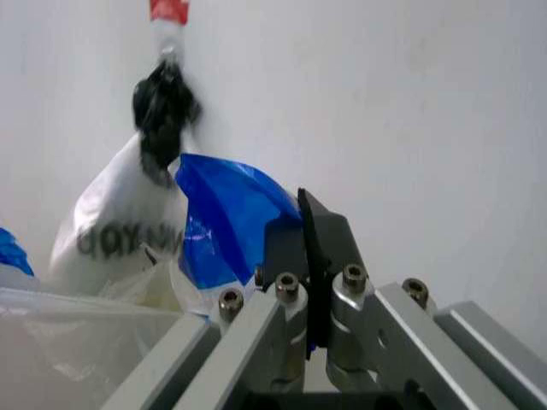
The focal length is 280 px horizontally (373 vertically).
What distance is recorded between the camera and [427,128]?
31.9 centimetres

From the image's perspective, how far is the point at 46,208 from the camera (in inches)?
19.35

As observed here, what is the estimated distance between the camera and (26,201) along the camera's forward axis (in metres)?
0.50

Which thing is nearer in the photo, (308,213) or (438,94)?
(308,213)

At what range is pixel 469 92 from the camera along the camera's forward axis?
30.4 centimetres

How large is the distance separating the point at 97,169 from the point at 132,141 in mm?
113

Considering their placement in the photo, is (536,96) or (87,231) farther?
(87,231)

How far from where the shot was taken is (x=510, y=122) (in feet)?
0.98

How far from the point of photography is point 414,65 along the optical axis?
1.025 ft

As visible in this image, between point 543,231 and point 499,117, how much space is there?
0.11 m

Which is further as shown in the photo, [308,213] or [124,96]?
[124,96]

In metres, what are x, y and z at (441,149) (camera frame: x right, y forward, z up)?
(0.199, 0.320, 0.050)

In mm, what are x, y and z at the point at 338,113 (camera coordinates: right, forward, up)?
(83, 341, 87)

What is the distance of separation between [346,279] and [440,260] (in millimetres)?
314

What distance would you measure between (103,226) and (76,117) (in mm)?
162

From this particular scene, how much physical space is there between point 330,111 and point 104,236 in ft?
1.09

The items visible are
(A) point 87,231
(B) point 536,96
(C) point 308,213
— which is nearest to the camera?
(C) point 308,213

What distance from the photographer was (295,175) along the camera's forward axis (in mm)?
367

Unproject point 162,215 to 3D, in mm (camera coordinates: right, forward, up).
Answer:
(-157, 405, -9)

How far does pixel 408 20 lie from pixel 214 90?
24.4 centimetres

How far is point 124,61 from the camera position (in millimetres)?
403

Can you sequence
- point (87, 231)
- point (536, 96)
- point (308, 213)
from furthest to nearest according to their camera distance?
point (87, 231)
point (536, 96)
point (308, 213)

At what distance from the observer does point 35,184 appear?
1.604 ft
